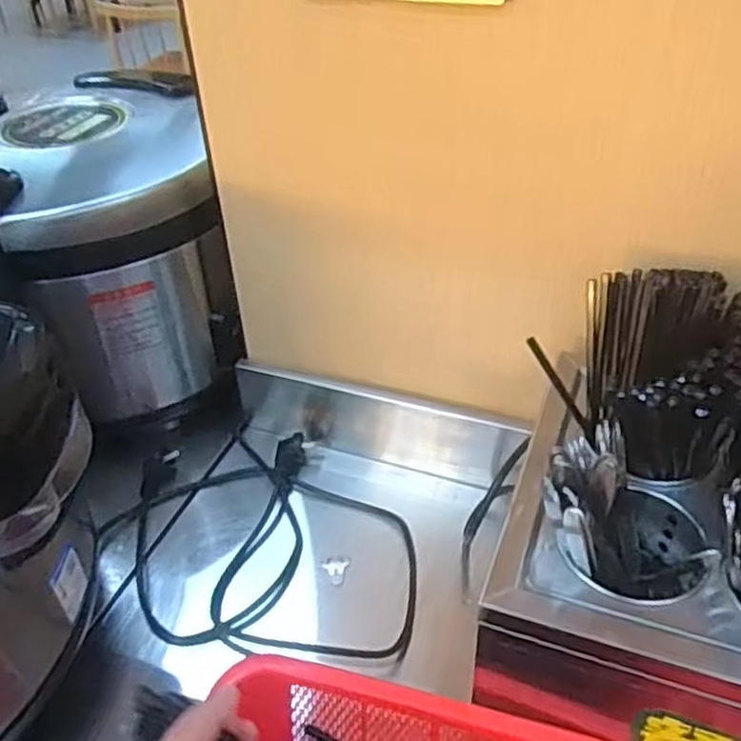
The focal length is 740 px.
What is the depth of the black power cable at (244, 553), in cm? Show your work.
Edge pixels: (95, 538), (413, 538)
Physical size ≈ 35.2 cm
Size in pixels = 413 - 95 = 318 px
Depth = focal length × physical size / size in pixels = 740 × 35.2 / 318 = 81.9 cm
